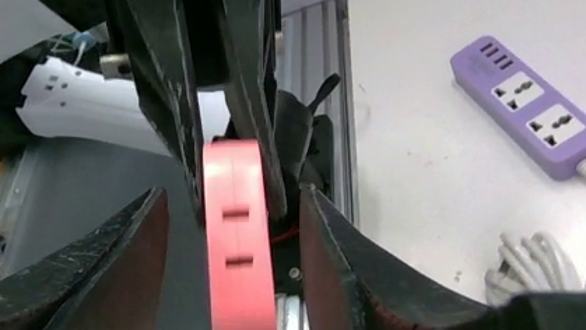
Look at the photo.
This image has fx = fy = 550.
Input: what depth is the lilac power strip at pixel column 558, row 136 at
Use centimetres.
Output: Its depth is about 45.2 cm.
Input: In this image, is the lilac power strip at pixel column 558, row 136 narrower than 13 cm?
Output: Yes
